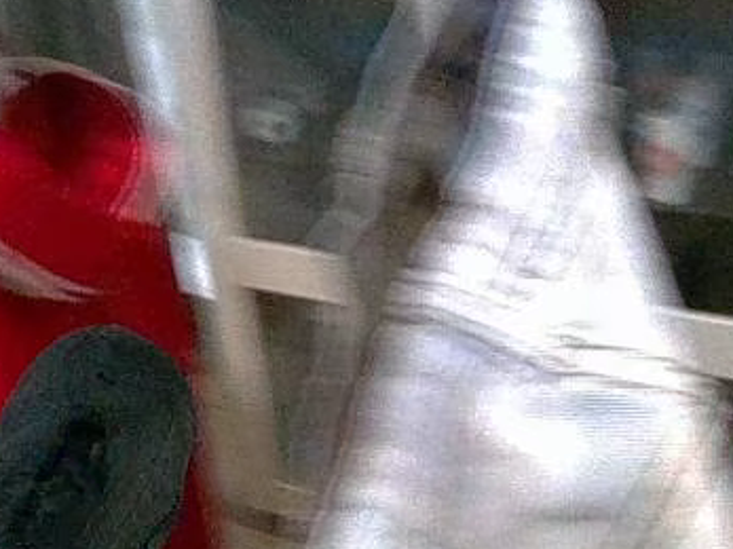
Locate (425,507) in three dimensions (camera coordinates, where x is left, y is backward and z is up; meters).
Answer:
(-0.014, -0.196, -0.054)

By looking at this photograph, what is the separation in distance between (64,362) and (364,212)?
210mm

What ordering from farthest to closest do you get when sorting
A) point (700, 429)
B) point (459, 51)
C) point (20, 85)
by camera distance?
point (20, 85)
point (459, 51)
point (700, 429)

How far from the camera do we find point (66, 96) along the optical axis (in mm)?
408

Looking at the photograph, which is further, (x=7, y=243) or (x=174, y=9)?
(x=174, y=9)

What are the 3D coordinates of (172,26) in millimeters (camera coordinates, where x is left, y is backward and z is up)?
(199, -899, 255)

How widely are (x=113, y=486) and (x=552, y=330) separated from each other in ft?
0.384

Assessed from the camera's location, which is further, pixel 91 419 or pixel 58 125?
pixel 58 125

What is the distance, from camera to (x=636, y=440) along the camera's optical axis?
16.6 cm

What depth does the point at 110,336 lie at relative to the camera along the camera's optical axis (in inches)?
3.69

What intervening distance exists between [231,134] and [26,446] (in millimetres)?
888

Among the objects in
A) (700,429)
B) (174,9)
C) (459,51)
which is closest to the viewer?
(700,429)

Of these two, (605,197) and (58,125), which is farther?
(58,125)

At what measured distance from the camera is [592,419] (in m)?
0.168

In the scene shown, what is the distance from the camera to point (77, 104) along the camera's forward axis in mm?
413

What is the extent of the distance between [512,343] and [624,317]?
0.079 ft

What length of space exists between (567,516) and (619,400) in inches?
1.01

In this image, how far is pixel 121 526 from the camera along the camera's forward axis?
3.00 inches

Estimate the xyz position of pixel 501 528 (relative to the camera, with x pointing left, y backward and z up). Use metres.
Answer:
(-0.029, -0.178, -0.054)

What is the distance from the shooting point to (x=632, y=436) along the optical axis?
16.6 centimetres

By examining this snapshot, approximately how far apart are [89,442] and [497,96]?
145mm

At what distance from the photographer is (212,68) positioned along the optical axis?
2.979 feet

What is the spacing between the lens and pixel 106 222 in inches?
15.02
